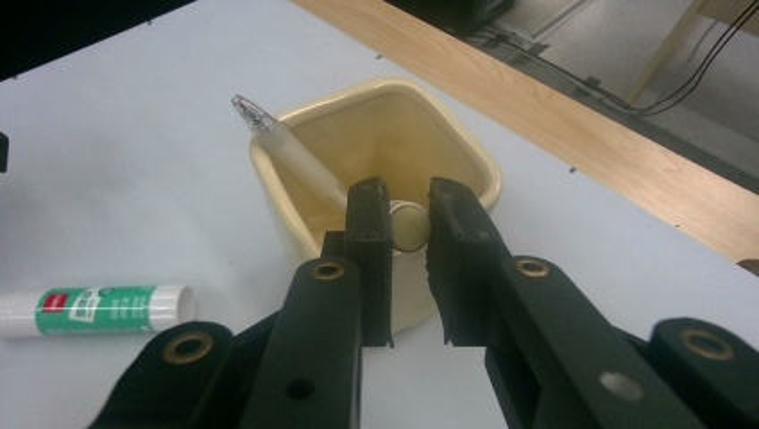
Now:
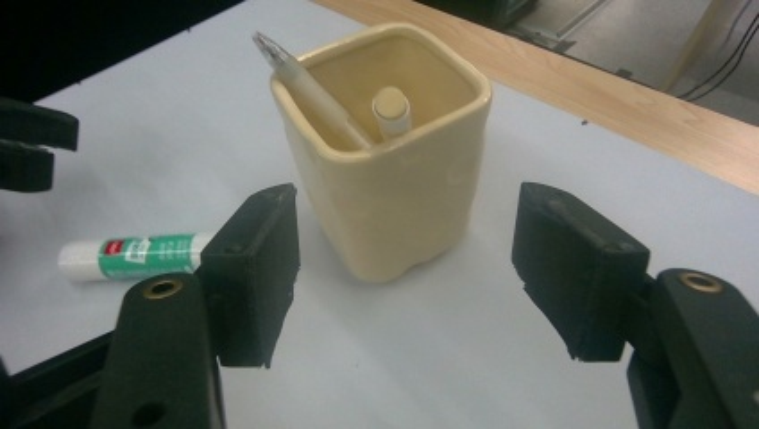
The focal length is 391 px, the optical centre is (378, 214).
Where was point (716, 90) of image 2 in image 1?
[677, 106]
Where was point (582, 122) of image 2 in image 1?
[570, 169]
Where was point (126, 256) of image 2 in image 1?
[70, 313]
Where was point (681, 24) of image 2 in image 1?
[647, 36]
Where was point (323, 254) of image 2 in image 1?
hidden
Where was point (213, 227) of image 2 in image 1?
[175, 271]
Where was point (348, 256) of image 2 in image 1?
hidden
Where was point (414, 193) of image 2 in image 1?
[408, 283]
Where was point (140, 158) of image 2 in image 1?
[90, 178]
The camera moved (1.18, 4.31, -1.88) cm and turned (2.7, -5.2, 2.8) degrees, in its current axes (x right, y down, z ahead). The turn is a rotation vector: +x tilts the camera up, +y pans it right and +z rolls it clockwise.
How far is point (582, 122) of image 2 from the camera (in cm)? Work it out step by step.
Match in image 1: (570, 169)
Lens distortion: small
Corrected for the turn = (570, 169) rotated by (-2.7, 5.2, -2.8) degrees = (613, 175)
Shift in y = 175 − 122 = 53 px
Pixels from centre = 175 − 214 = -39 px
Depth = (focal length × move down − pixels from centre × move ahead) / shift = (391 × 4.31 − (-39) × (-1.88)) / 53 = (1685.21 − 73.32) / 53 = 1611.89 / 53 = 30.4 cm
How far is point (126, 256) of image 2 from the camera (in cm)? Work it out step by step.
Match in image 1: (70, 313)
Lens distortion: small
Corrected for the turn = (70, 313) rotated by (-2.7, 5.2, -2.8) degrees = (125, 339)
Shift in y = 339 − 256 = 83 px
Pixels from centre = 339 − 214 = 125 px
Depth = (focal length × move down − pixels from centre × move ahead) / shift = (391 × 4.31 − 125 × (-1.88)) / 83 = (1685.21 − (-235)) / 83 = 1920.21 / 83 = 23.1 cm
